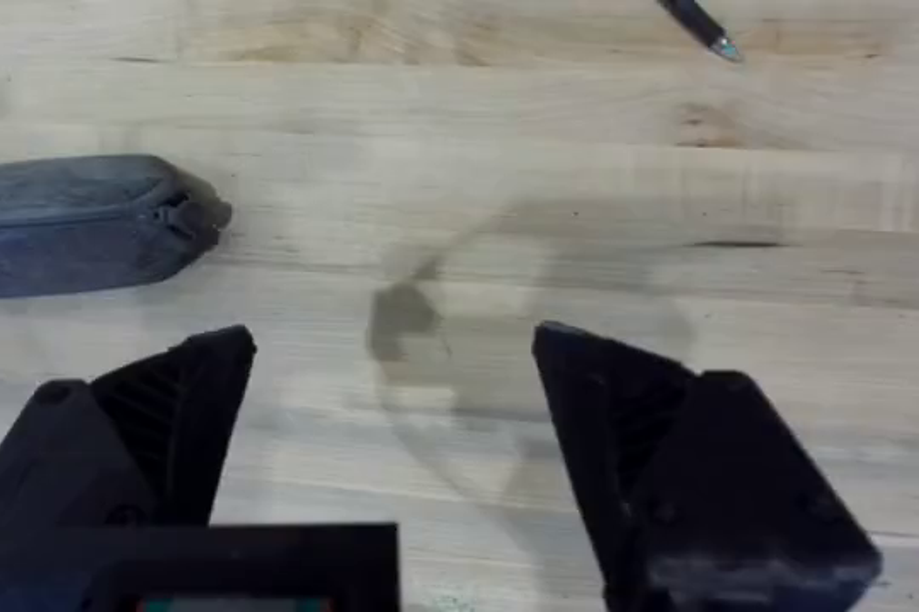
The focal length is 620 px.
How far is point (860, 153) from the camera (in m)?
0.369
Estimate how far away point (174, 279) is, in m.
0.427
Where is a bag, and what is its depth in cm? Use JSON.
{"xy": [24, 221], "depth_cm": 34.1}
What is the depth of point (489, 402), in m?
0.406
